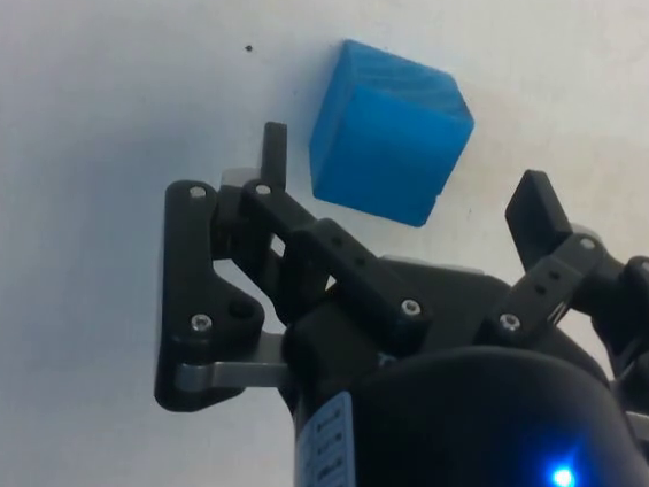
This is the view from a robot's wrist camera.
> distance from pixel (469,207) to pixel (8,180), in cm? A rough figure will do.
22 cm
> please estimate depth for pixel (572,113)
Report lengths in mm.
314 mm
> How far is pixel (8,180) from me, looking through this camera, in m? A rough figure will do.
0.32 m
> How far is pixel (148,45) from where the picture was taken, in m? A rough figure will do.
0.29 m
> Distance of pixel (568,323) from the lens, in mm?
391 mm
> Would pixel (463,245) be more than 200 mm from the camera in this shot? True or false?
True
